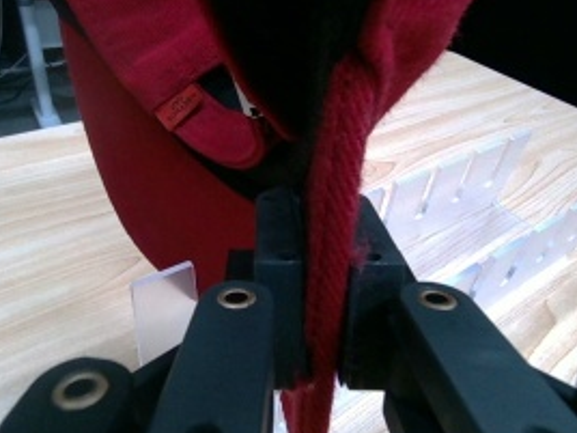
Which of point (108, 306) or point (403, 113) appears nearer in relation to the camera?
point (108, 306)

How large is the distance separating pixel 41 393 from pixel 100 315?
8.13 inches

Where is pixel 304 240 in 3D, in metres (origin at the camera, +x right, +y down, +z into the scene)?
(0.003, 0.004, 0.083)

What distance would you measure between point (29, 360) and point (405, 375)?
210 millimetres

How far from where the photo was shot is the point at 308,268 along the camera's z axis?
0.08 m

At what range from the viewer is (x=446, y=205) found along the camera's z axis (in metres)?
0.32

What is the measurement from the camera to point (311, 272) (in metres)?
0.08

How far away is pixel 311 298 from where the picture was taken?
8.0 cm

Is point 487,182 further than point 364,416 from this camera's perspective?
Yes

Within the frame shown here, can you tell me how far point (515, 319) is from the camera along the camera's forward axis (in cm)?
28.8

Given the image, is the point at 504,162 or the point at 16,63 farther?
the point at 16,63

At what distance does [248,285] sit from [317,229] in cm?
1.4

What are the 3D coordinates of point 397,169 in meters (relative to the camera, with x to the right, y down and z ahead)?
(0.092, -0.040, 0.400)

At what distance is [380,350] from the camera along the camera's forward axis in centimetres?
8.2

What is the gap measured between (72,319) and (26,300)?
30 mm

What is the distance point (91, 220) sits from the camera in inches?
11.77

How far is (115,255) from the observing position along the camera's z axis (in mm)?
280

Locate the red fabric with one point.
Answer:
(162,158)
